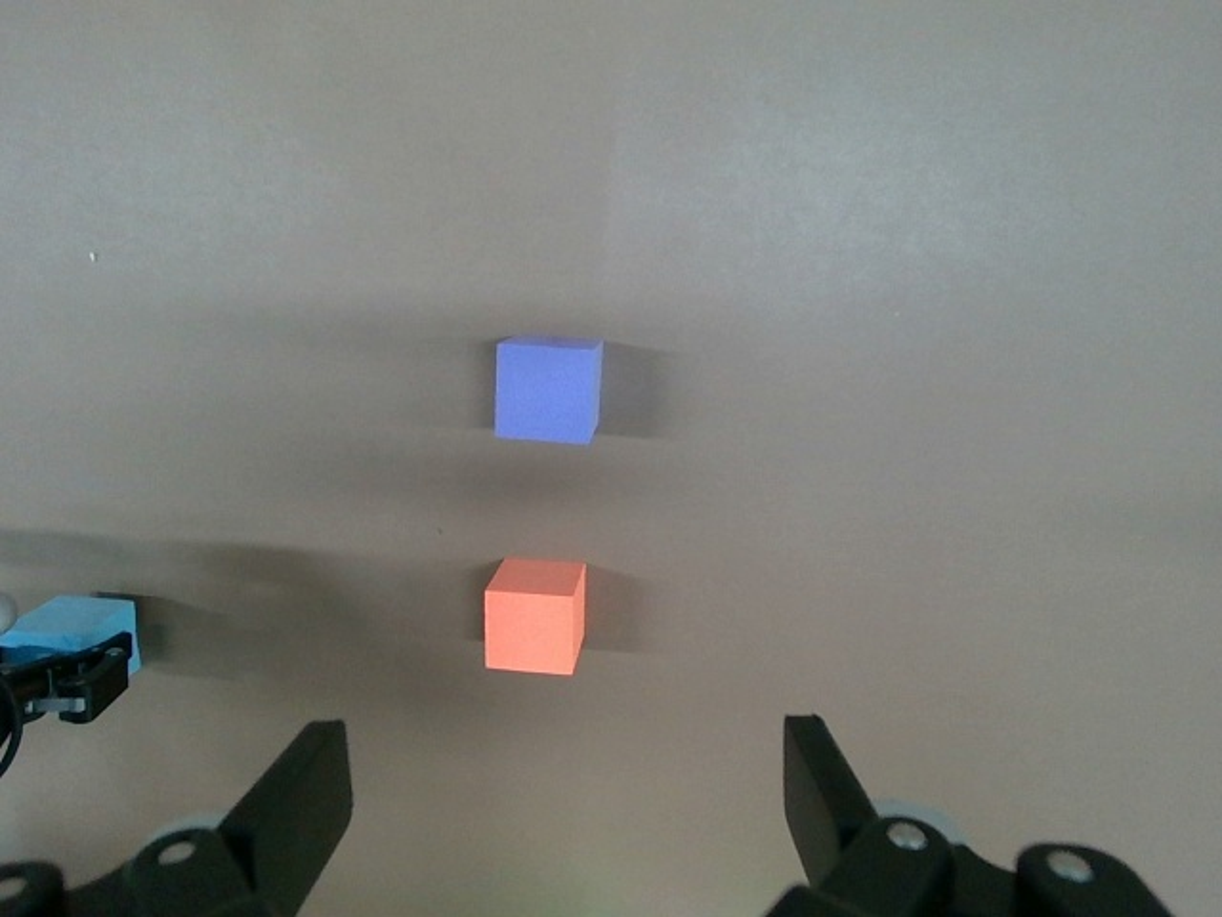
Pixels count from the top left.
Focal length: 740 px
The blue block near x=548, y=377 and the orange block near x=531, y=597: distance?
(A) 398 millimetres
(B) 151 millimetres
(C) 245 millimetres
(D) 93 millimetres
(B)
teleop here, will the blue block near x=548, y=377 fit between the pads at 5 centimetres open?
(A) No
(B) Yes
(A)
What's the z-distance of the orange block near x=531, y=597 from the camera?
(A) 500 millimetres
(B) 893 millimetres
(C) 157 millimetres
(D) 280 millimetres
(A)
